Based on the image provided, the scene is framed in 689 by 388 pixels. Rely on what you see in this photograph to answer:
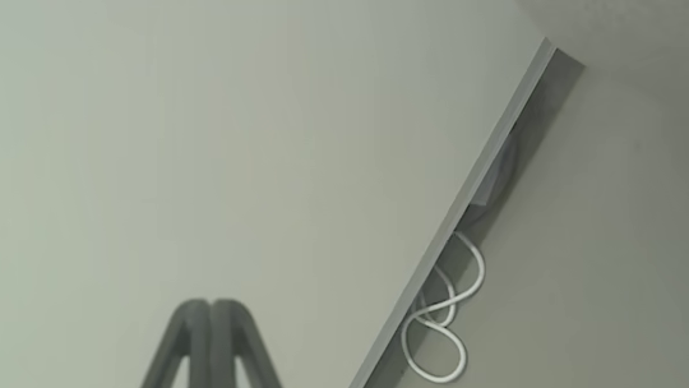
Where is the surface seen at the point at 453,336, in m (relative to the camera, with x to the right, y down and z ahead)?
(0.145, 0.194, 0.870)

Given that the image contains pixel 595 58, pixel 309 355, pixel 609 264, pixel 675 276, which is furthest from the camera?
pixel 309 355

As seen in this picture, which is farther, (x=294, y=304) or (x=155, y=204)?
(x=294, y=304)

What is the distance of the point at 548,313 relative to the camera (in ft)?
2.438

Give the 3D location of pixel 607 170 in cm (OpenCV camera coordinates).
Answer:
(27.7, -2.1, 74.3)

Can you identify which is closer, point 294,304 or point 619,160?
point 619,160

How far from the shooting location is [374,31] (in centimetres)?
73.6

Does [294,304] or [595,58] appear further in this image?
[294,304]

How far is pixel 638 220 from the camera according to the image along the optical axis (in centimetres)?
68.4

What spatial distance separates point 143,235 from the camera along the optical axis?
29.04 inches

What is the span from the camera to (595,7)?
328mm

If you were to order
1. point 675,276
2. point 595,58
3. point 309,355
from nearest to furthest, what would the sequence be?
point 595,58 → point 675,276 → point 309,355

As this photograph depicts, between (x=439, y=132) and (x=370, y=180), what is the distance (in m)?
0.098

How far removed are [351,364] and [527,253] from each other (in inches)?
11.18

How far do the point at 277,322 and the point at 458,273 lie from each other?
0.262 m

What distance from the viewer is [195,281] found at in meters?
0.779

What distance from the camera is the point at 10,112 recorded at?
64.4 cm

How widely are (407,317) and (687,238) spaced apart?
1.390 ft

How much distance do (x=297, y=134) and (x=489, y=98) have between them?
9.17 inches

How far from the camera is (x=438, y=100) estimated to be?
2.592ft

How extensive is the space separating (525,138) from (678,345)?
361mm

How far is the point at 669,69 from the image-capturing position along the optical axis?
1.013 ft

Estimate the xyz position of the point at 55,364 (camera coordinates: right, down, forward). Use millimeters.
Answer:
(-386, 226, 764)
